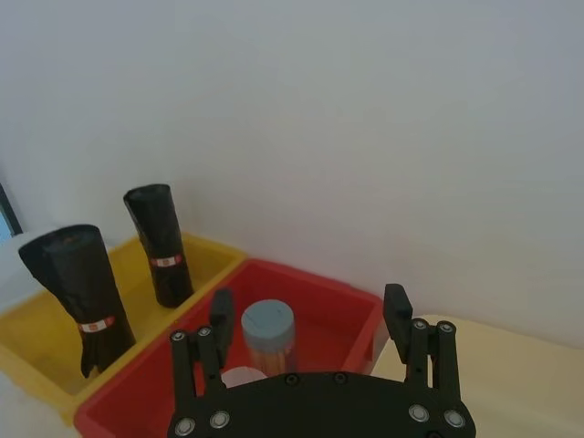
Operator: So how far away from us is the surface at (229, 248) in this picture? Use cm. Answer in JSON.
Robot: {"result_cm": 46.1}
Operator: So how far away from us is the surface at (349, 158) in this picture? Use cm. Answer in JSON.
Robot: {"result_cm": 33.5}
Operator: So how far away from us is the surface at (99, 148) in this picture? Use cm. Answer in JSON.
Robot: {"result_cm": 50.1}
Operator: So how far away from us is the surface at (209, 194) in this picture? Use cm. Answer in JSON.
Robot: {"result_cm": 44.4}
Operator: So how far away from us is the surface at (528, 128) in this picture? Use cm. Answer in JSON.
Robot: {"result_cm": 25.4}
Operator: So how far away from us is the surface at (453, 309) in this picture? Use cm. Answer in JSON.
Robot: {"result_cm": 34.8}
